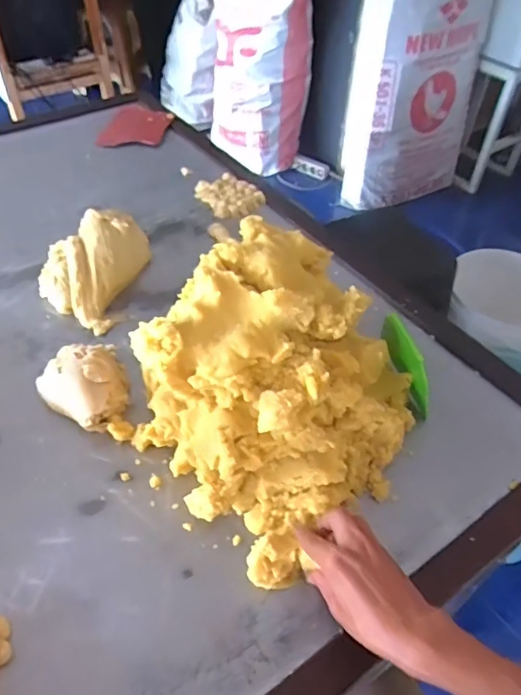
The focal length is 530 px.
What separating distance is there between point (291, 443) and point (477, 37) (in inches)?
77.72

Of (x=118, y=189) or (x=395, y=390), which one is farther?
(x=118, y=189)

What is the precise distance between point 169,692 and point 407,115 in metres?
1.949

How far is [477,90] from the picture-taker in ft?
7.116

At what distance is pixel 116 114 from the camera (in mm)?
1110

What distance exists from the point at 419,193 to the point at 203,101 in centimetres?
106.1

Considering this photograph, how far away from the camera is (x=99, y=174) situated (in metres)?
0.996

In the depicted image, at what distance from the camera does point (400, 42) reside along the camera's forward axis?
5.671 ft

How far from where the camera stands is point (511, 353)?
4.173 ft

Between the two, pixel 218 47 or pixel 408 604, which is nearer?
pixel 408 604

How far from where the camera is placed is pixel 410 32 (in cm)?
172.0

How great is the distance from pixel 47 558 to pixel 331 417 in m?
0.321

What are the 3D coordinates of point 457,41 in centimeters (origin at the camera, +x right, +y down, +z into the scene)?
(71.3, -110.9, 190.8)

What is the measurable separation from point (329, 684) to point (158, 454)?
28.7 centimetres

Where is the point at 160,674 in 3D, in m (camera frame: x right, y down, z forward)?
(-0.087, 0.285, 0.460)

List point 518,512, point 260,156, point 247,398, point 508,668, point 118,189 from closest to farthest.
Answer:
point 508,668 < point 247,398 < point 518,512 < point 118,189 < point 260,156

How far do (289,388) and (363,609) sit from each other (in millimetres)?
202

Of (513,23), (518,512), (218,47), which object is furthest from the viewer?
(218,47)

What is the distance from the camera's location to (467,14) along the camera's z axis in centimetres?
186.3

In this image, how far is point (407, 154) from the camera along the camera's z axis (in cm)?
197.0

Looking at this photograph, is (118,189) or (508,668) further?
(118,189)

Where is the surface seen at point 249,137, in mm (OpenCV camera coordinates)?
(-46, -895, 2249)

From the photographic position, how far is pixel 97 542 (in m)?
0.537
